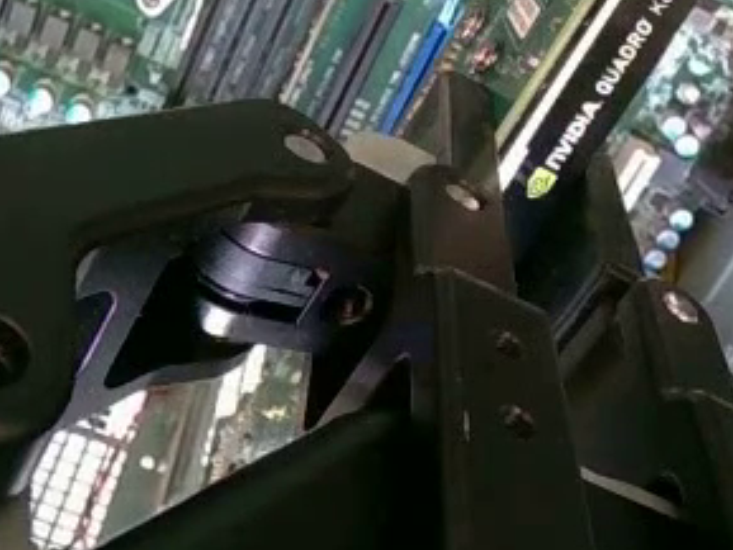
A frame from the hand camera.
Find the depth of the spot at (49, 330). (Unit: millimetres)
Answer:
That's 74 millimetres.
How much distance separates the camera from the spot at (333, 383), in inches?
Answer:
Somewhere near 4.7 inches.
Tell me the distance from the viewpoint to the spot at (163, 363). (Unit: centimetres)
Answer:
11.2 centimetres from the camera.
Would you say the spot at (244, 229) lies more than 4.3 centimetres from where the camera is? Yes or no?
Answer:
Yes.
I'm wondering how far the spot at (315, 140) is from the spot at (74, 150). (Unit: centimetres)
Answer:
About 3.1 centimetres apart.
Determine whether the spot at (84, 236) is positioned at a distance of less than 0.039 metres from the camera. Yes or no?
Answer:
No.
